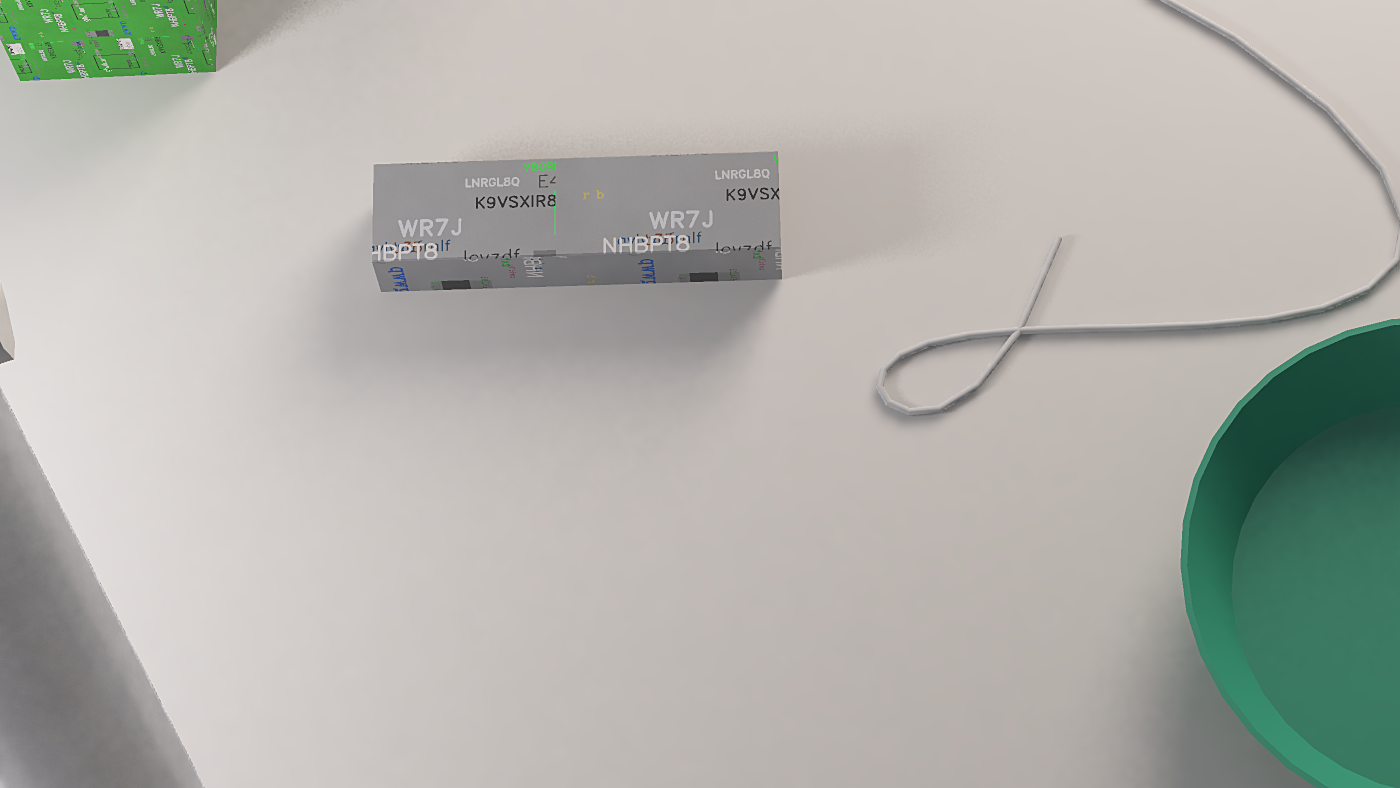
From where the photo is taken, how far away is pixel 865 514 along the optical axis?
159.4 cm

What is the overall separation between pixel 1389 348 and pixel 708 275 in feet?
1.038

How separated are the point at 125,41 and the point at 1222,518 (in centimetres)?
56.4

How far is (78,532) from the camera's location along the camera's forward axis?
1.604 metres

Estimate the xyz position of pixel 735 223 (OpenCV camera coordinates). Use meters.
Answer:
(0.016, -0.079, 1.609)

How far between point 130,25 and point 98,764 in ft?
2.035

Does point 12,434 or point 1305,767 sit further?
point 1305,767

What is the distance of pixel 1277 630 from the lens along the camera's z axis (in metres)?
1.562

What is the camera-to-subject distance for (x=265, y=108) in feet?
5.512

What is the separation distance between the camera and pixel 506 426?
5.300 feet

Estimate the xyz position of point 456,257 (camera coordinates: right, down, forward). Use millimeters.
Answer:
(-113, -63, 1607)

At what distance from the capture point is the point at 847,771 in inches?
61.01

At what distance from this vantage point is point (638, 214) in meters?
1.612

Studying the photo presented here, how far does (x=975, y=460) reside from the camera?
160.1cm

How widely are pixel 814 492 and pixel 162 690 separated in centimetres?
31.1

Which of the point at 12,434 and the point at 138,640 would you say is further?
the point at 138,640

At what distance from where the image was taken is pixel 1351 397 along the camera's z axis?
1.591m

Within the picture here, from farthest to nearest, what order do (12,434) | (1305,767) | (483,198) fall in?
1. (483,198)
2. (1305,767)
3. (12,434)

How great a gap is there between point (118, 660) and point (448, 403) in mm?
550

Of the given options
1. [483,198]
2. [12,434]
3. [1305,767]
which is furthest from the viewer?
[483,198]

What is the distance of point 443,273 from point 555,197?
0.064 m

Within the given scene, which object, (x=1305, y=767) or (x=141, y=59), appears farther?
(x=141, y=59)

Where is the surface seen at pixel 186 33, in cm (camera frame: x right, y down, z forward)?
(-24.4, -17.1, 164.9)
